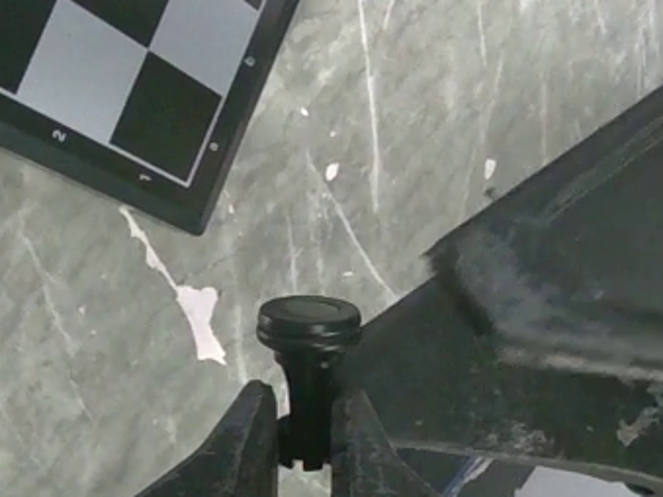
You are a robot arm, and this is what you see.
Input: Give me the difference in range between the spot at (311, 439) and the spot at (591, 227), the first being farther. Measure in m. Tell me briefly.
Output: 0.04 m farther.
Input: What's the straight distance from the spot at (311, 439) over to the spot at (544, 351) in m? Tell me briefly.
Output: They're about 0.06 m apart.
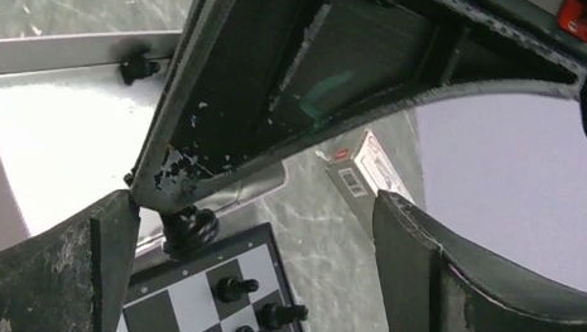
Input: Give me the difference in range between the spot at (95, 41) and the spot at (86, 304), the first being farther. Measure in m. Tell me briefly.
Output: 0.18 m farther.
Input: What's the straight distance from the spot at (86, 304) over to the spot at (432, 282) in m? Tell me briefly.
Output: They're about 0.07 m apart.
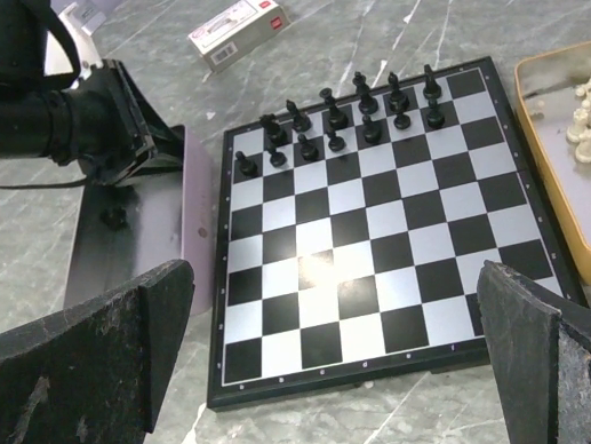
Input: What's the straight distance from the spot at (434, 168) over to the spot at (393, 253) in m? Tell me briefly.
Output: They're about 0.09 m apart.
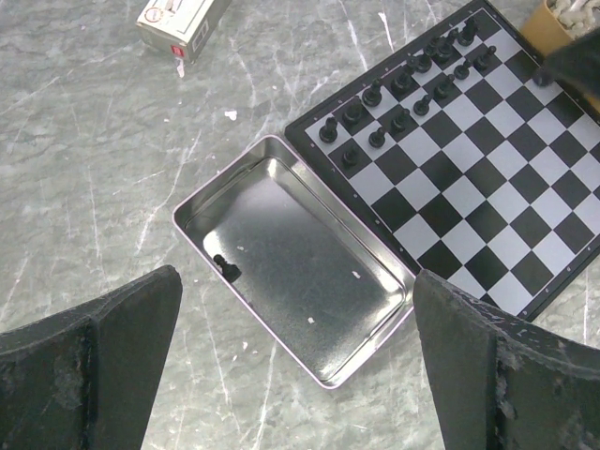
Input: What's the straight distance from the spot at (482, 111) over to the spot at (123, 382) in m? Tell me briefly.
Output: They're about 0.41 m apart.
